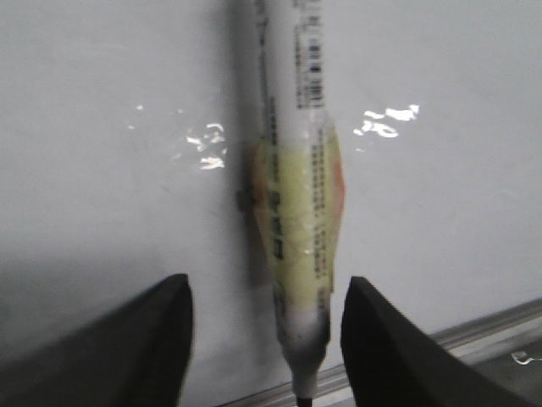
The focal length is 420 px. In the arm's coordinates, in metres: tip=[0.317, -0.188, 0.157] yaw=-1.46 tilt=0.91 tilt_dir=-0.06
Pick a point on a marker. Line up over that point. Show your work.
Marker: pixel (298, 173)
Going straight down, the gripper lands at: (270, 305)
Offset right in the picture ≈ -0.002 m
Offset up in the picture ≈ 0.023 m
Picture right, in the arm's axes = (cos(yaw), sin(yaw)) = (cos(-1.46), sin(-1.46)) = (0.111, -0.994)
Picture up, in the arm's axes = (-sin(yaw), cos(yaw)) = (0.994, 0.111)
Move = offset right × picture right + offset up × picture up = -0.002 × (0.111, -0.994) + 0.023 × (0.994, 0.111) = (0.023, 0.005) m
New position = tip + move = (0.317, -0.188) + (0.023, 0.005) = (0.340, -0.183) m
Length of the move = √(0.023² + 0.005²) = 0.024 m
Already lined up (within 0.02 m)? 0.024 ≥ 0.02, so no
